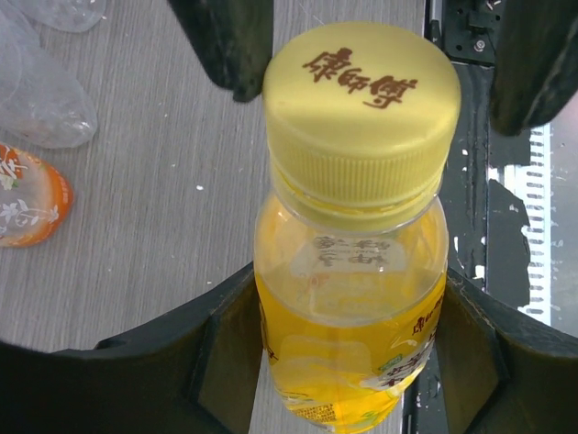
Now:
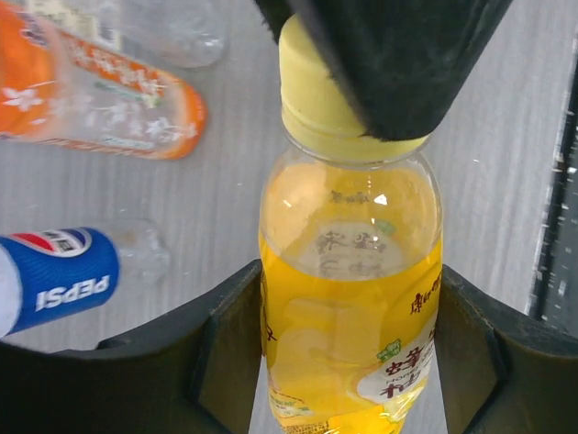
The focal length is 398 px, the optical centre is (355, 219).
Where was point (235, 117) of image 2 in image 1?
[106, 200]
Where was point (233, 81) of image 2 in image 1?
[105, 163]
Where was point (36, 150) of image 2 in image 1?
out of view
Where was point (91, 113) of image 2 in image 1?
out of view
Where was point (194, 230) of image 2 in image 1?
[47, 327]
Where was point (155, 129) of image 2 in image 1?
[11, 213]
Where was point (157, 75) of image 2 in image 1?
[16, 155]
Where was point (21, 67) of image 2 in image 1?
out of view
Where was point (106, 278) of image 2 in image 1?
out of view
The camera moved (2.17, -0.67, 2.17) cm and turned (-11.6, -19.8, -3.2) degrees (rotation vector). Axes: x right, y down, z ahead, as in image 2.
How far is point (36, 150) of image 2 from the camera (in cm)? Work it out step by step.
Match in image 1: out of view, so can't triangulate
Depth by eye ≈ 37.9 cm
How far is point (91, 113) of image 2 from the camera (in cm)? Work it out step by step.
Match in image 1: out of view, so can't triangulate
Depth by eye ≈ 22.8 cm
